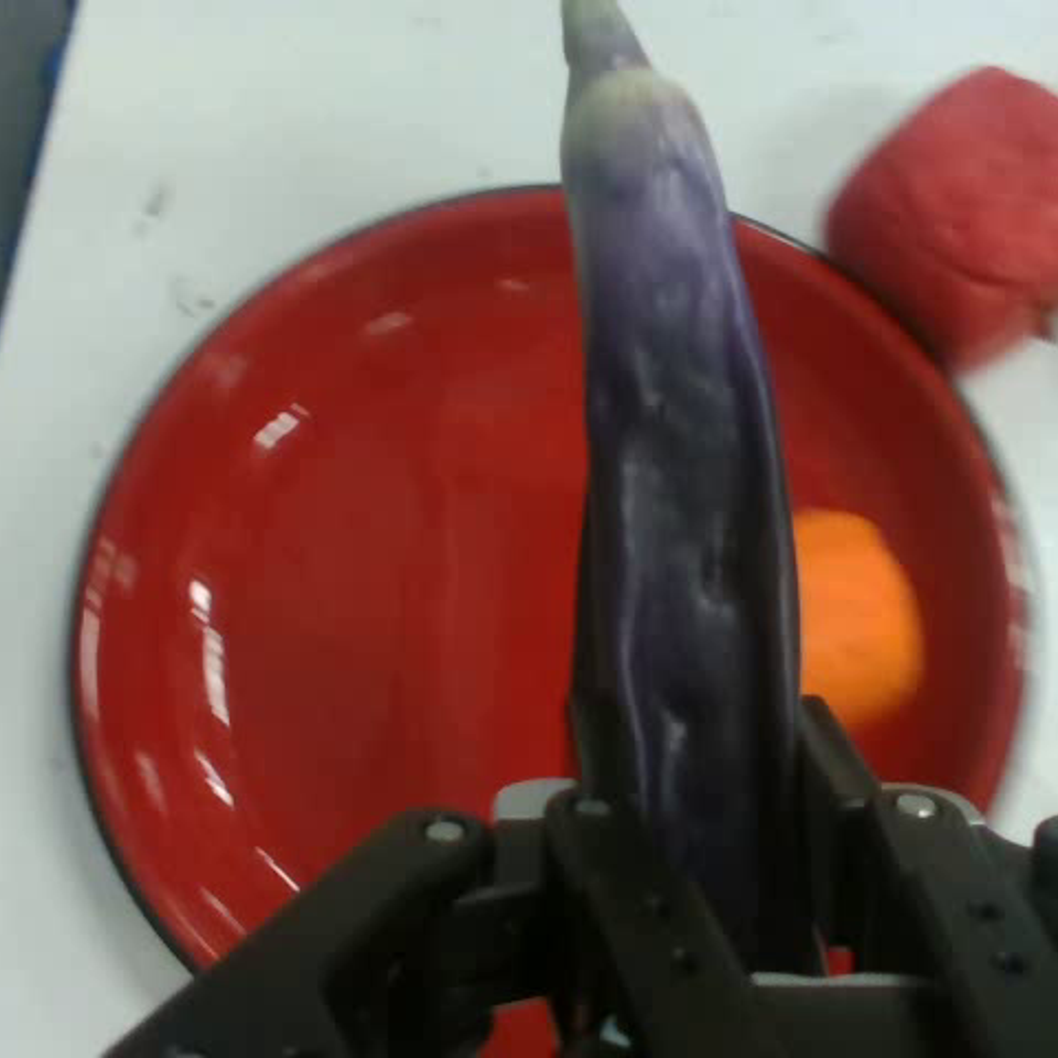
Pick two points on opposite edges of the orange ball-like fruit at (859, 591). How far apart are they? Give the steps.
True span ≈ 5.0 cm
Endpoints: (855, 516), (867, 720)
Span in the image = √((867 − 855)² + (720 − 516)²) = 204 px
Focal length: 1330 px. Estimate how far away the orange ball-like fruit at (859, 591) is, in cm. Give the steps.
Distance from the camera = focal length × true span / span in the image = 1330 × 5.0 / 204 = 32.6 cm
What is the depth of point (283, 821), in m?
0.342
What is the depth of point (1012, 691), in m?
0.323
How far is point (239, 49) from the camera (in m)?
0.411
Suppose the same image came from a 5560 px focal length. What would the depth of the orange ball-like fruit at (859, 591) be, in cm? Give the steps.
Distance from the camera = focal length × true span / span in the image = 5560 × 5.0 / 204 = 136.3 cm
